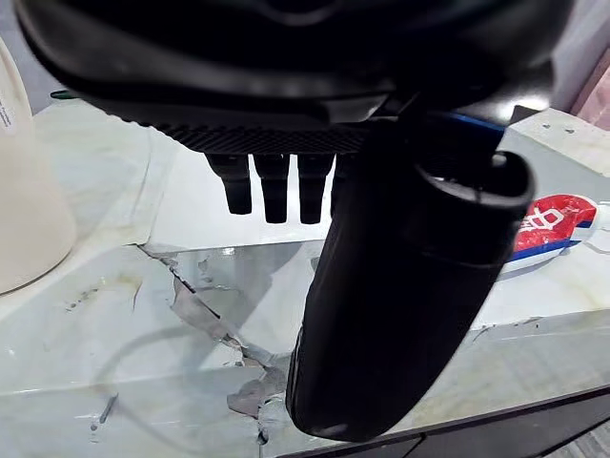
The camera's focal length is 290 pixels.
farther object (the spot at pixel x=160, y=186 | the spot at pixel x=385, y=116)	the spot at pixel x=160, y=186
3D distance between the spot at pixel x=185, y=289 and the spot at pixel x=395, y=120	15.4 cm
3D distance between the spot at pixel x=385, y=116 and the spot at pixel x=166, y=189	25.1 cm
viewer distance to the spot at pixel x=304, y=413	7.4 cm
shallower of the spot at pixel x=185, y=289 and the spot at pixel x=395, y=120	the spot at pixel x=395, y=120
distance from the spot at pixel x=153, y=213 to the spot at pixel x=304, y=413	20.7 cm
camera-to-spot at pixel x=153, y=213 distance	22.5 cm
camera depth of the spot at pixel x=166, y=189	25.5 cm
